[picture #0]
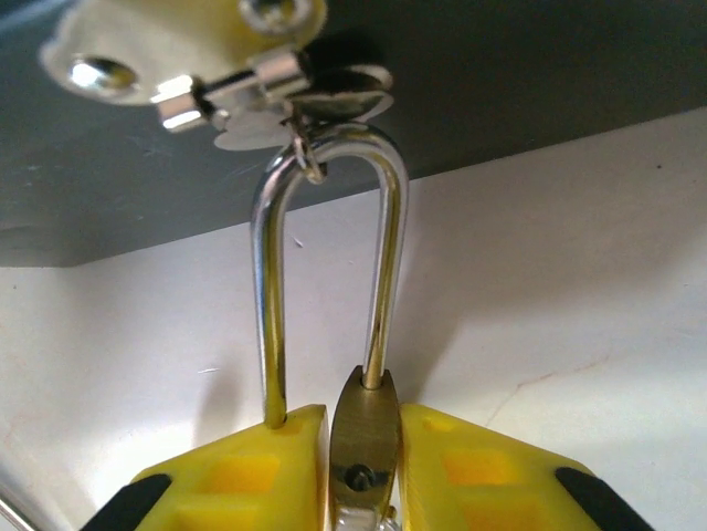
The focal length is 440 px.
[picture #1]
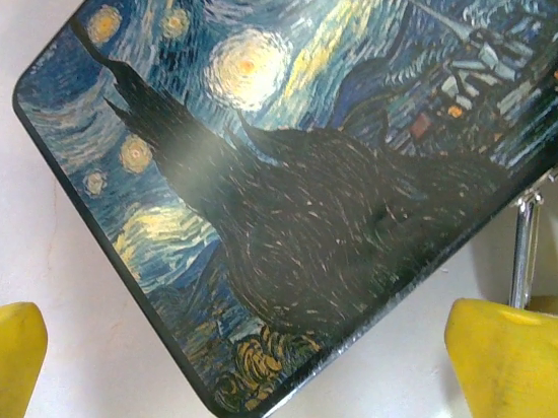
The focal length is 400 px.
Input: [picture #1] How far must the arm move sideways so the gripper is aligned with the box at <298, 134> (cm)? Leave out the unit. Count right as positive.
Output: +1.8
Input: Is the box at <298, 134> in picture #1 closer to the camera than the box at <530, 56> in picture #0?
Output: nope
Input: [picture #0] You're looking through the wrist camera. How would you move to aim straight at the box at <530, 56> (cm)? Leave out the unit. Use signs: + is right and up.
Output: (+1.9, +7.2)
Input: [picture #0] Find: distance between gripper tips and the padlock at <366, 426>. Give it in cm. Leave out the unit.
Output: 0.9
